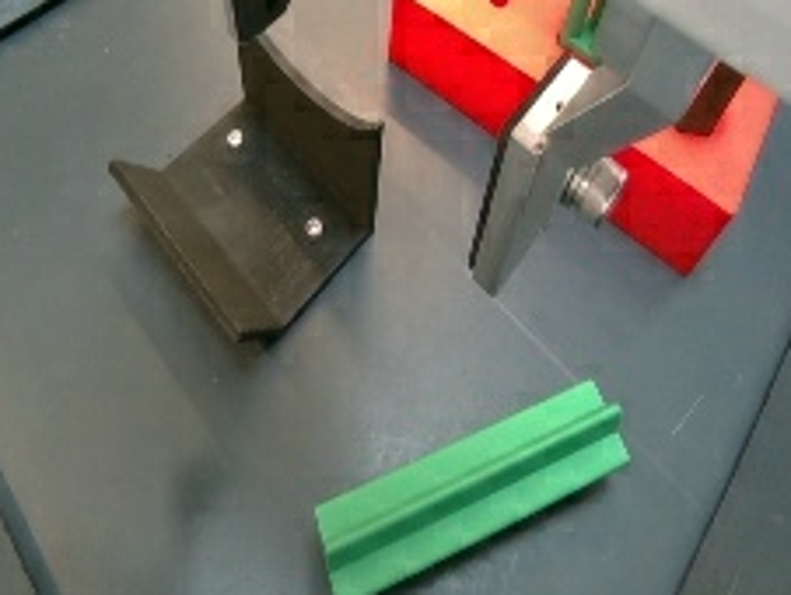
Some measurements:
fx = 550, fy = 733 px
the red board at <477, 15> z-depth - 36 cm
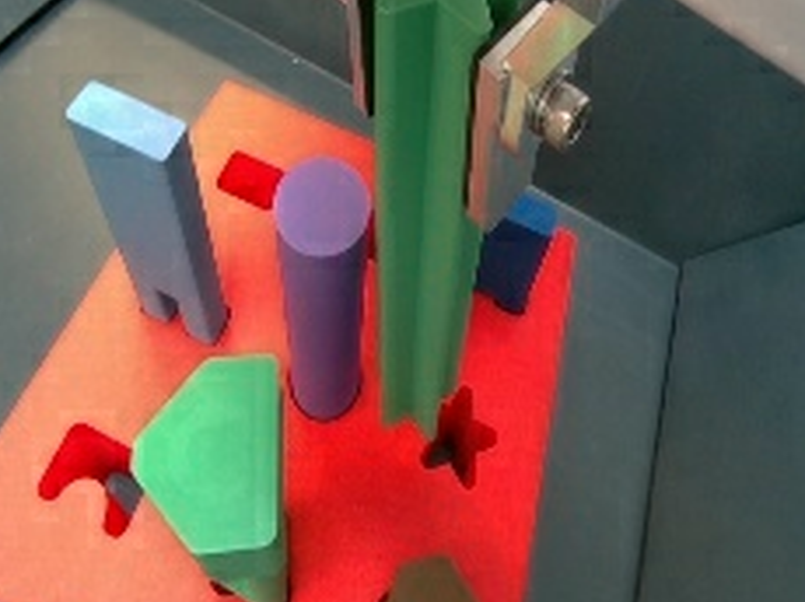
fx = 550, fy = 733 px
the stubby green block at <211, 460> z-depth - 14 cm
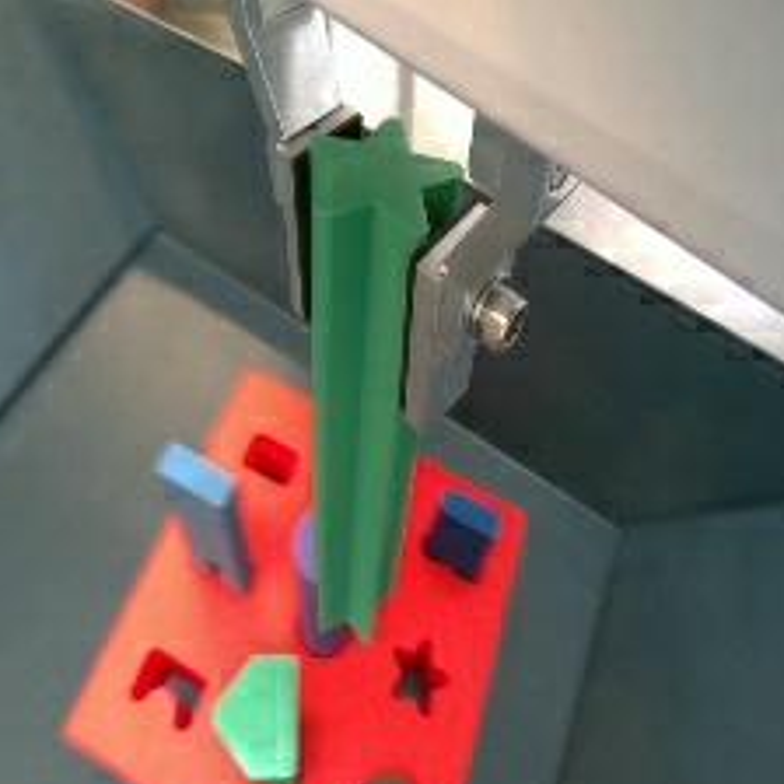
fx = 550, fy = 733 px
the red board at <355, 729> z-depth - 34 cm
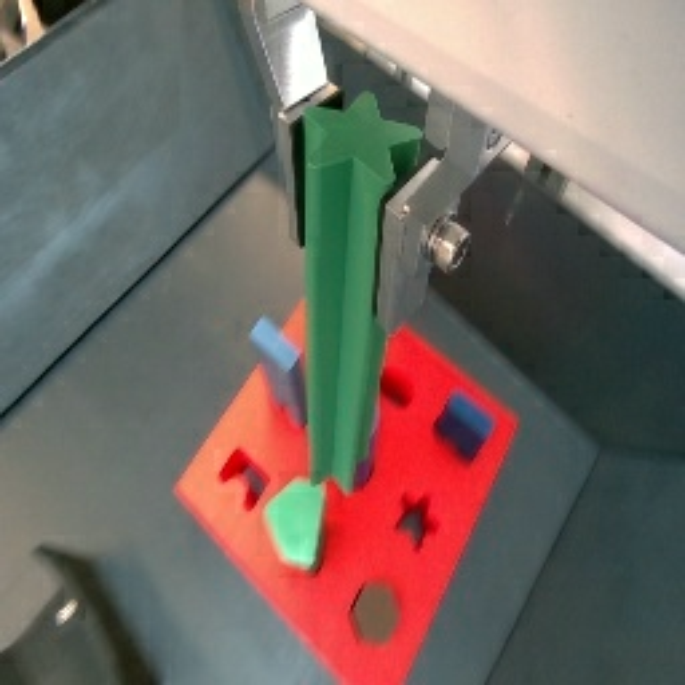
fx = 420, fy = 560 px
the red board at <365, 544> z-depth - 36 cm
